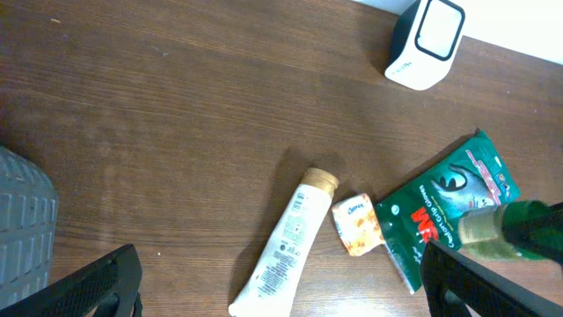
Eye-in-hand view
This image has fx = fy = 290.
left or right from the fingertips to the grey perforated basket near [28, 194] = Left.
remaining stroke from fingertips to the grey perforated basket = 0.115 m.
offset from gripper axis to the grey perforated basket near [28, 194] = 0.198 m to the left, 0.050 m down.
